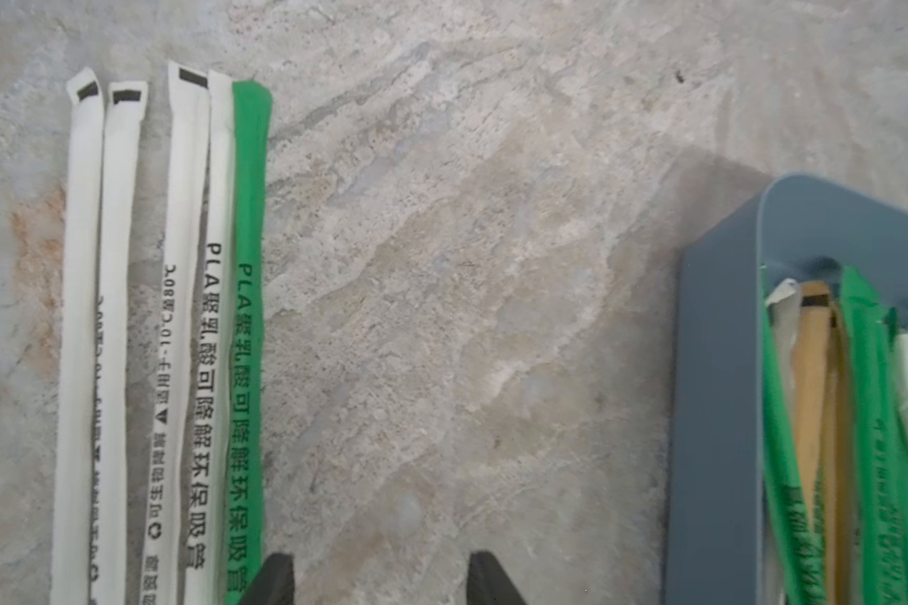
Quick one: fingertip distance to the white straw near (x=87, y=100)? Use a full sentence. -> The gap from the gripper tips to the white straw near (x=87, y=100) is around 164 mm.
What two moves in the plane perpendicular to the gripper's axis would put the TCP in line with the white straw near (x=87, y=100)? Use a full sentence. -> The sideways and vertical offset from the gripper's axis to the white straw near (x=87, y=100) is 100 mm left and 71 mm up.
